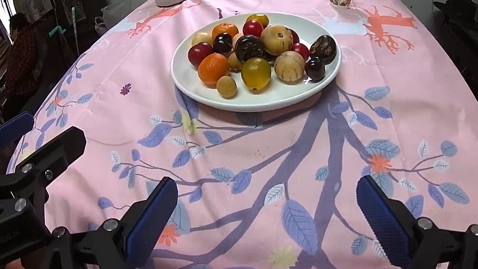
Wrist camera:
For a two-finger grasp, how wide is the small tan round fruit at pixel (289, 64)? Measure in m. Digits only.
0.040
Could you tell me the width of the yellow-green tomato-like fruit at pixel (256, 70)? Measure in m. Digits only.
0.039
Say which is nearer to the lens: the small tan round fruit at pixel (289, 64) or the white plate.
small tan round fruit
how far away is the dark fruit at pixel (315, 68) from the camera in this shot
Measure in m. Digits only.
0.272
